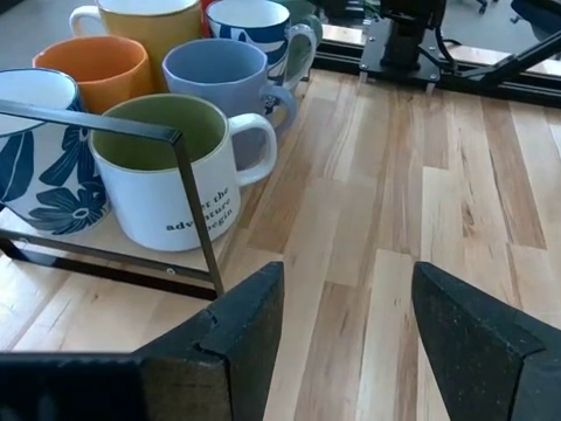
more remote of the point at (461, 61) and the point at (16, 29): The point at (16, 29)
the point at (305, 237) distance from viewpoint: 15 inches
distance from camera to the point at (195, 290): 13 inches
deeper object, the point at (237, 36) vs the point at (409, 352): The point at (237, 36)
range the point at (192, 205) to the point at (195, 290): 5 inches
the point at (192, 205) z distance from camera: 9 inches
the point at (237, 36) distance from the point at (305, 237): 8 inches
